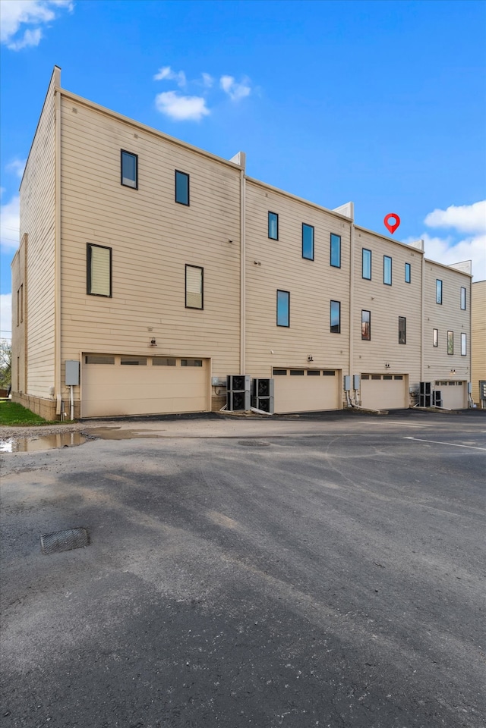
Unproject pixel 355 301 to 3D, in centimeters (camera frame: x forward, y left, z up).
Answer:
(2019, -625, 349)

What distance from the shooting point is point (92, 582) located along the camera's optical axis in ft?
9.06

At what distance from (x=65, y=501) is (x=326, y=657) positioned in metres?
3.55

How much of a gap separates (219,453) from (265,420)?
20.7 feet

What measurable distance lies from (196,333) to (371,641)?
42.2ft

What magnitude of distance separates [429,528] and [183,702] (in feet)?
10.1

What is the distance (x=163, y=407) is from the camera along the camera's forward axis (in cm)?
1374

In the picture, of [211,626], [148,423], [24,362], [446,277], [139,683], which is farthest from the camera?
[446,277]

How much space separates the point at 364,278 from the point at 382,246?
2880 mm

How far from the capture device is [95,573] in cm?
288

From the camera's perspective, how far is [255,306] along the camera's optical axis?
16.2m

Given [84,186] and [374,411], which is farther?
[374,411]

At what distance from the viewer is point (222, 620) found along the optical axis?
2.31 meters

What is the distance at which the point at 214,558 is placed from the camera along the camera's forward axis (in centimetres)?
310

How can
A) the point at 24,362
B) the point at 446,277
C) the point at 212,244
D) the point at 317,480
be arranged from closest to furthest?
the point at 317,480 → the point at 212,244 → the point at 24,362 → the point at 446,277

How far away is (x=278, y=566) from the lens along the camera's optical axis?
118 inches

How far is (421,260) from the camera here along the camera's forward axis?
79.9 ft

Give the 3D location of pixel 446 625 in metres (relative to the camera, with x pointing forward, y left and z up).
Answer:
(2.30, -1.29, -1.66)

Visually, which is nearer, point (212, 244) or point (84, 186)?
point (84, 186)

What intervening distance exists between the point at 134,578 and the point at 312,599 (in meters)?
1.35

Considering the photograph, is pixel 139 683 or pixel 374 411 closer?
pixel 139 683

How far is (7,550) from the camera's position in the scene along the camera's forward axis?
10.6 feet

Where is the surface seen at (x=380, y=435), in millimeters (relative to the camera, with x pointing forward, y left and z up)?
(10109, -3829, -2005)
